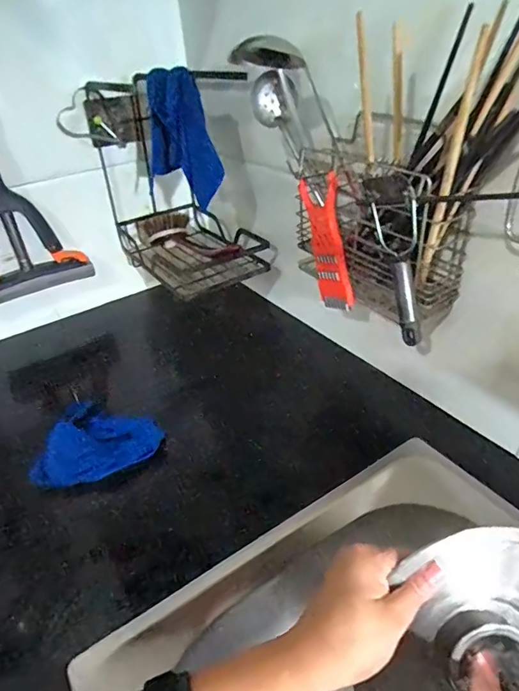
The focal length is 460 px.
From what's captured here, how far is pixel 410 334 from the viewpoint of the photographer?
460 millimetres

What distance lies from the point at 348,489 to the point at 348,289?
0.215m

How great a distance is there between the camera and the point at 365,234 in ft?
1.645

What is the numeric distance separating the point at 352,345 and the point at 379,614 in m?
0.446

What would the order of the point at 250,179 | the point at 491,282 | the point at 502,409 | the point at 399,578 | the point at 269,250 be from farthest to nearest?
the point at 250,179 > the point at 269,250 > the point at 502,409 > the point at 491,282 > the point at 399,578

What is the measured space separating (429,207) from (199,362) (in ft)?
1.666

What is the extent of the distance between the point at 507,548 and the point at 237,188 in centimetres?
70.8

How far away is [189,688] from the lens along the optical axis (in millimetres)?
288

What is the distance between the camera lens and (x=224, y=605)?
15.88 inches

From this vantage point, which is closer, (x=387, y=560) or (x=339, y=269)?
(x=387, y=560)

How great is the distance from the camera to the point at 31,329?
0.784m

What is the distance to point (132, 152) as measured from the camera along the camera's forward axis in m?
0.751

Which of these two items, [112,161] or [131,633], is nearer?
[131,633]

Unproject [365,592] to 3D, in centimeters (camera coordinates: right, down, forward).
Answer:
(6.9, 16.1, 30.1)

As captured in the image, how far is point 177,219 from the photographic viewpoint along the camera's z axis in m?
0.791

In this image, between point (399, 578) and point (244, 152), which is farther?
point (244, 152)

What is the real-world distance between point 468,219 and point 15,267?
0.653m

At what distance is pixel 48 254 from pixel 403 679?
721 mm

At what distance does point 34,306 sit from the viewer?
0.758 metres

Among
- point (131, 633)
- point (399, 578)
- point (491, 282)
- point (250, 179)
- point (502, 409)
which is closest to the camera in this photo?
point (399, 578)

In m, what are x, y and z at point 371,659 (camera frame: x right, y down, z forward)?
(0.071, 0.198, 0.292)

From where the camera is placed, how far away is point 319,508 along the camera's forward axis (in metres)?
0.457

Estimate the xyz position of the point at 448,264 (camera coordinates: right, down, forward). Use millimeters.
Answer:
(191, -82, 467)
